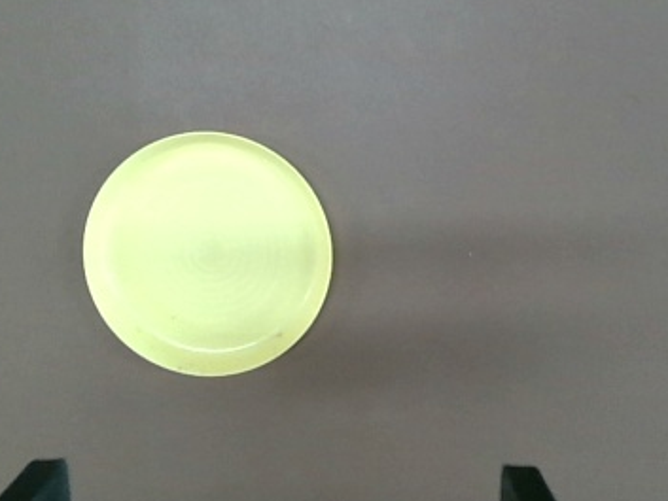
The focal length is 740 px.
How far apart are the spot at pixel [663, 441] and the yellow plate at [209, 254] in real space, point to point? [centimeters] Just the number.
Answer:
38.7
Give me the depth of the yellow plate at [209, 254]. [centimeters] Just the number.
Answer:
56.1
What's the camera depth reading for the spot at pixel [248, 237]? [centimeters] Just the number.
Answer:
55.8
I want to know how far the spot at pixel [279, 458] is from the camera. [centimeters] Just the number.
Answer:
59.1
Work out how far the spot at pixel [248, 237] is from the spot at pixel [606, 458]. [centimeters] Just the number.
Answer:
33.3
